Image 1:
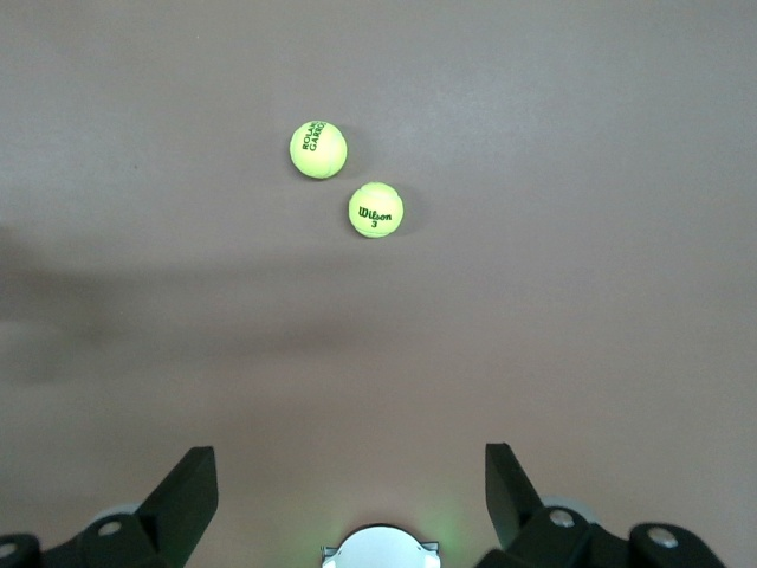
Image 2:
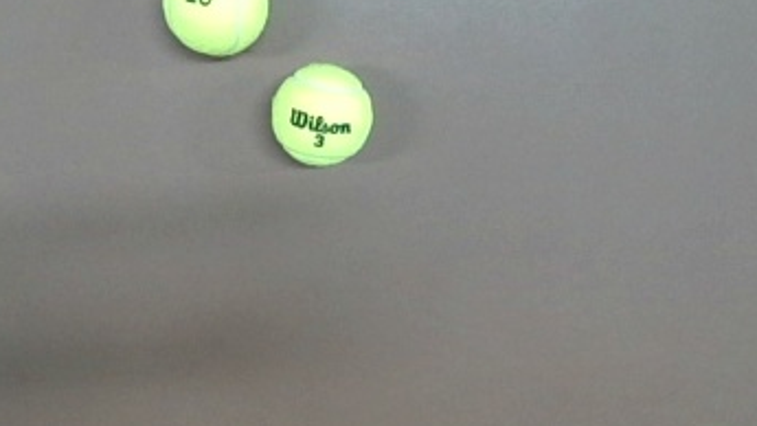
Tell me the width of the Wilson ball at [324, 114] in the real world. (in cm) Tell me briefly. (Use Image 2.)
Maybe 6.8 centimetres.
